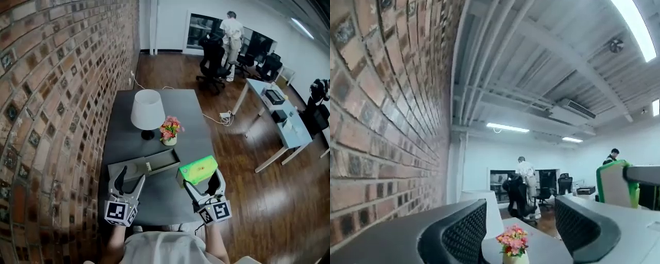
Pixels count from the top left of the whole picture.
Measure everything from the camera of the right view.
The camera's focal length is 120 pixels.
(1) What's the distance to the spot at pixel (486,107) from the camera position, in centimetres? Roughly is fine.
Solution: 308 centimetres
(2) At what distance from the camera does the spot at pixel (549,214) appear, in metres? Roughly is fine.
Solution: 2.37 metres
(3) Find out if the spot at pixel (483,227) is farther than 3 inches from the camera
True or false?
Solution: True
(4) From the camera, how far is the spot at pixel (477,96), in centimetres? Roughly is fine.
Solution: 232 centimetres
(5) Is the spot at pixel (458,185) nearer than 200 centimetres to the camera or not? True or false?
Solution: False
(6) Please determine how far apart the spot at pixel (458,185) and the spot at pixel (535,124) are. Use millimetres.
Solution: 3178 millimetres
